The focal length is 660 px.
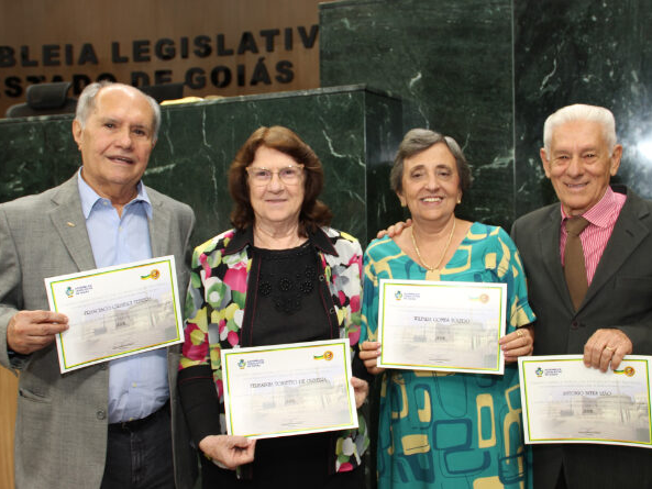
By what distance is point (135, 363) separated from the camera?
193 cm

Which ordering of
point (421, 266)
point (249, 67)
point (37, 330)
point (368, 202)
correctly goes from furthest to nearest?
point (249, 67) → point (368, 202) → point (421, 266) → point (37, 330)

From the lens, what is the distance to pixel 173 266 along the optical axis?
1.86 meters

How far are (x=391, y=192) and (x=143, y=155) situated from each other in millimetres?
1279

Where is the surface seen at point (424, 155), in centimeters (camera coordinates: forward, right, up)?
(206, 31, 28)

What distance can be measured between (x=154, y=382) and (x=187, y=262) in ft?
1.29

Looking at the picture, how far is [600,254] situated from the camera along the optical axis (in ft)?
6.51

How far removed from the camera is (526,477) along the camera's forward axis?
2.04 m

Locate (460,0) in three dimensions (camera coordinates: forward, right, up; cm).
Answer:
(295, 60, 109)

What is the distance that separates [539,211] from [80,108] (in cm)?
150

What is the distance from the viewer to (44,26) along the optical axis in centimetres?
688

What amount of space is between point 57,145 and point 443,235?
2.30m

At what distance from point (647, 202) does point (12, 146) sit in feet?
10.1

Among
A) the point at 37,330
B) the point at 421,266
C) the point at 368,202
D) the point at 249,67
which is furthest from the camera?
the point at 249,67

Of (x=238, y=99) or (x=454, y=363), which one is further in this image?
(x=238, y=99)

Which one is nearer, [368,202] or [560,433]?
[560,433]

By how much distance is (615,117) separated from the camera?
9.35 feet

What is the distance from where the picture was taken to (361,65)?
123 inches

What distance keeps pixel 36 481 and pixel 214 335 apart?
0.64 m

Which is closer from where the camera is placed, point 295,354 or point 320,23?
point 295,354

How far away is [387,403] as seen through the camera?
6.78ft

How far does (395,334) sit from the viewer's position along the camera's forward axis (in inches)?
74.7

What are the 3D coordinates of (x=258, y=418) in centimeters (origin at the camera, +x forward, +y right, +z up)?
(179, -18, -47)
